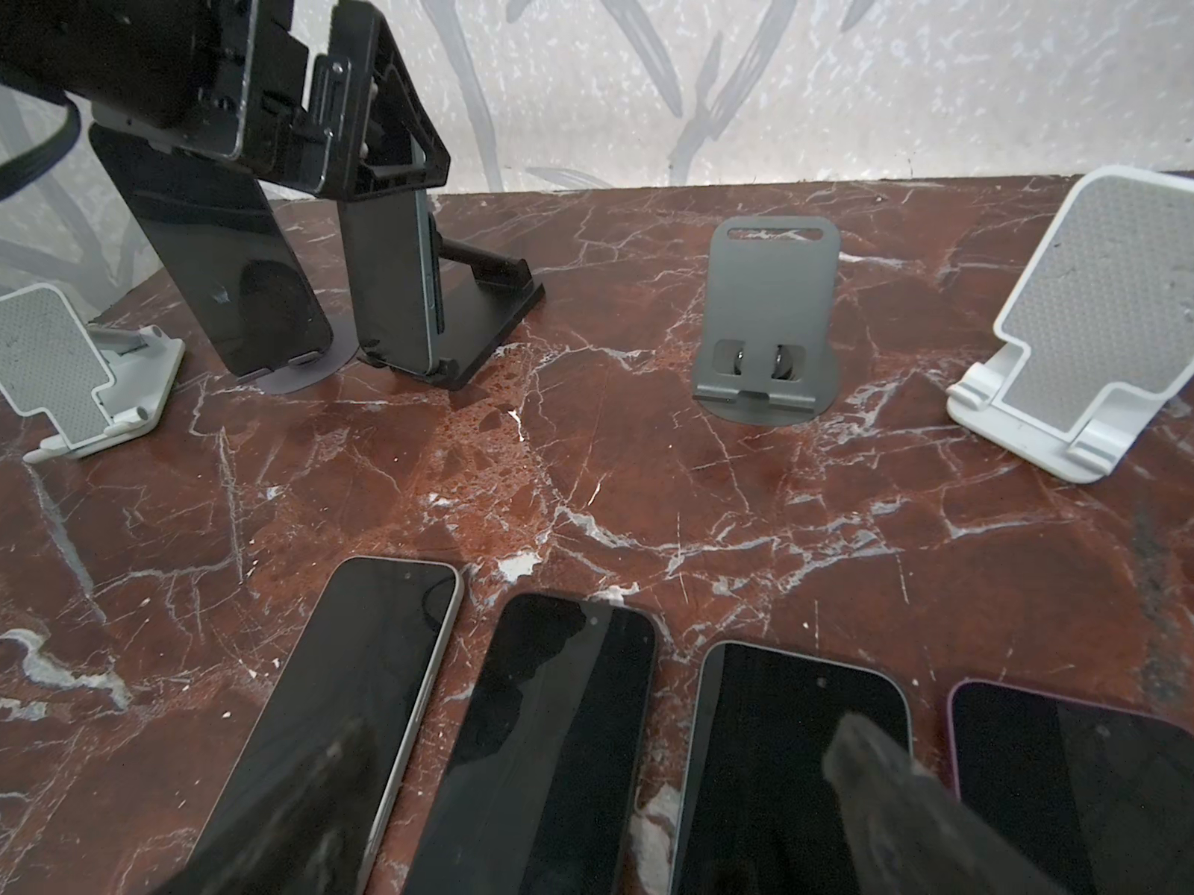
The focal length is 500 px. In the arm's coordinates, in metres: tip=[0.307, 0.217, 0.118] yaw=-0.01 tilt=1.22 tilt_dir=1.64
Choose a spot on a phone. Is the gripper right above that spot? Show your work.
Phone: pixel (524, 828)
Where the gripper would land: (655, 832)
Offset right in the image ≈ -0.044 m
Offset up in the image ≈ 0.002 m
Image right, in the arm's axes = (cos(yaw), sin(yaw)) = (cos(-0.01), sin(-0.01)) = (1.000, -0.010)
Image up, in the arm's axes = (-sin(yaw), cos(yaw)) = (0.010, 1.000)
Move = offset right × image right + offset up × image up = -0.044 × (1.000, -0.010) + 0.002 × (0.010, 1.000) = (-0.044, 0.002) m
Target = tip + move = (0.307, 0.217) + (-0.044, 0.002) = (0.263, 0.219) m
Length of the move = √((-0.044)² + 0.002²) = 0.044 m
Lined up (within 0.02 m)? 0.044 ≥ 0.02, so no
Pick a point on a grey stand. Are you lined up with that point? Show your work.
Grey stand: pixel (763, 371)
Where the gripper would land: (655, 832)
Offset right in the image ≈ 0.072 m
Offset up in the image ≈ 0.169 m
Image right, in the arm's axes = (cos(yaw), sin(yaw)) = (cos(-0.01), sin(-0.01)) = (1.000, -0.010)
Image up, in the arm's axes = (-sin(yaw), cos(yaw)) = (0.010, 1.000)
Move = offset right × image right + offset up × image up = 0.072 × (1.000, -0.010) + 0.169 × (0.010, 1.000) = (0.074, 0.168) m
Target = tip + move = (0.307, 0.217) + (0.074, 0.168) = (0.381, 0.385) m
Length of the move = √(0.074² + 0.168²) = 0.184 m
Lined up (within 0.02 m)? 0.184 ≥ 0.02, so no
